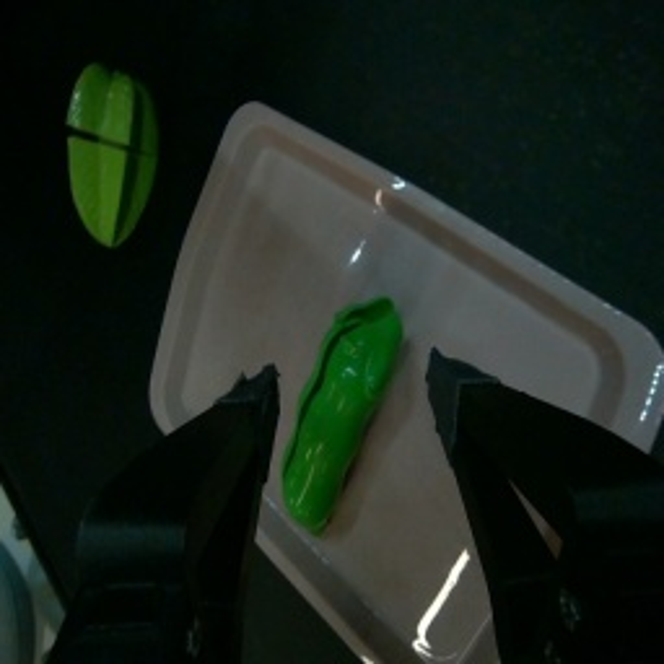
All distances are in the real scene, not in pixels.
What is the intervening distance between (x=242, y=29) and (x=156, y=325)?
14.8 centimetres

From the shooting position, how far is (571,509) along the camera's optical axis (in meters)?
0.071

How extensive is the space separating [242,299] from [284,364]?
40 mm

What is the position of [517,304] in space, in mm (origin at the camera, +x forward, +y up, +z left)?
(168, 8, -76)

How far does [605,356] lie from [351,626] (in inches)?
5.54

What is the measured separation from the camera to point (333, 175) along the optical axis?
0.208 m

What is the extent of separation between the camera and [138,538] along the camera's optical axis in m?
0.070

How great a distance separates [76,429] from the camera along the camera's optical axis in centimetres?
29.8

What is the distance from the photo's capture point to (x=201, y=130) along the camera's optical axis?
0.836 feet

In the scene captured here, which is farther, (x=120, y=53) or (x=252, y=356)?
(x=120, y=53)

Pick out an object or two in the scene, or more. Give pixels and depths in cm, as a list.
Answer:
- pea (346, 416): 17.8 cm
- pink tray (247, 208): 23.4 cm

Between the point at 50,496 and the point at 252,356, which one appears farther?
the point at 50,496

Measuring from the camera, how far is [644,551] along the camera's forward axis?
7.1 centimetres

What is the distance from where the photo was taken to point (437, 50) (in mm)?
189

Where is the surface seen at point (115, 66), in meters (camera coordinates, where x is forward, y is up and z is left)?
(0.298, 0.146, 0.162)

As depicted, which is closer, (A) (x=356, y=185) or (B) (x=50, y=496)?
(A) (x=356, y=185)

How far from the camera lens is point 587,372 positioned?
0.156 meters

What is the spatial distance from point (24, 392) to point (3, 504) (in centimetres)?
7.2
